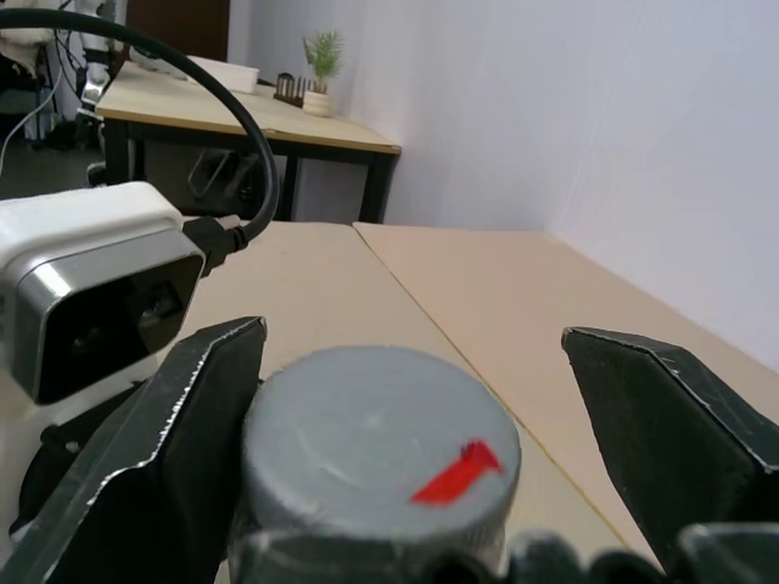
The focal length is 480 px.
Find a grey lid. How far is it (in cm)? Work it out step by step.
Position in the image: (356, 426)
Edges: (244, 429), (519, 457)
Apparent span = sqrt((519 - 244)**2 + (457 - 429)**2) = 276 px
Actual span ~ 4.3 cm
Depth = focal length * actual span / apparent span = 480 * 4.3 / 276 = 7.5 cm
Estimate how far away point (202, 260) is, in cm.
14.0
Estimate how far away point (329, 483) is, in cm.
6.3
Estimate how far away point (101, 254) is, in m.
0.115
